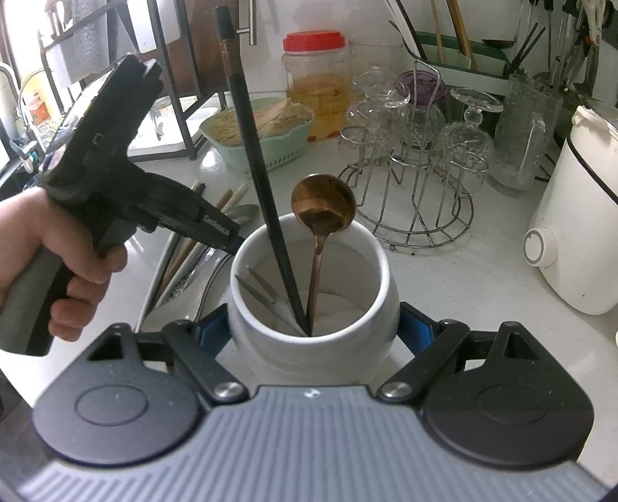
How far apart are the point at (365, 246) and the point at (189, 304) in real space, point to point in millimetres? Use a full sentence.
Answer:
The direct distance between the point at (365, 246) and the point at (189, 304) works out to 189mm.
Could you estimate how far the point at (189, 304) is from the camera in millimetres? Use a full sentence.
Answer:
As far as I can tell, the point at (189, 304) is 241mm from the camera.
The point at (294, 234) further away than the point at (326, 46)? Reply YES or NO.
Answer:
NO
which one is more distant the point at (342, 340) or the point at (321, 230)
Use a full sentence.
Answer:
Of the point at (342, 340) and the point at (321, 230), the one with the larger depth is the point at (321, 230).
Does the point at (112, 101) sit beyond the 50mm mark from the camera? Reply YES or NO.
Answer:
YES
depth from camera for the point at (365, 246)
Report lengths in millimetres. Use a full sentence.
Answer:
The scene depth at the point at (365, 246) is 124mm.
